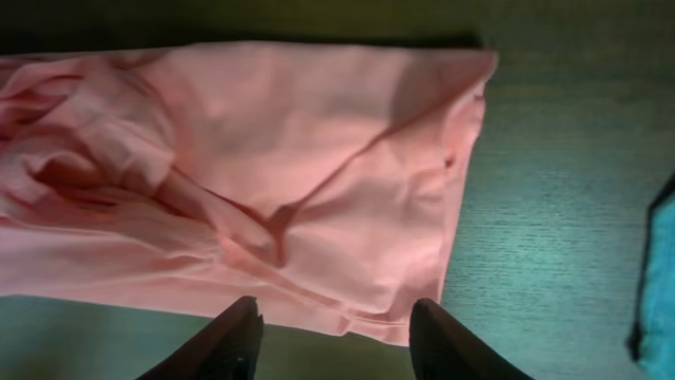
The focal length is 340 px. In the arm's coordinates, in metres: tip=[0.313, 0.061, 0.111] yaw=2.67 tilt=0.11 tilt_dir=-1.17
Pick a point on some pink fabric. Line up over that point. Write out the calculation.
Pink fabric: at (228, 170)
Spot straight below the gripper: (351, 188)
Gap right in the image ~ -0.069 m
Gap up in the image ~ 0.008 m
Image right, in the arm's axes = (cos(yaw), sin(yaw)) = (cos(2.67), sin(2.67)) = (-0.891, 0.454)
Image up, in the arm's axes = (-sin(yaw), cos(yaw)) = (-0.454, -0.891)
Move = gap right * image right + gap up * image up = -0.069 * (-0.891, 0.454) + 0.008 * (-0.454, -0.891) = (0.058, -0.038) m
New position = tip + move = (0.313, 0.061) + (0.058, -0.038) = (0.371, 0.023) m
Length of the move = sqrt(0.058**2 + (-0.038)**2) = 0.069 m
Lined up before the move (within 0.02 m)? 0.069 >= 0.02, so no
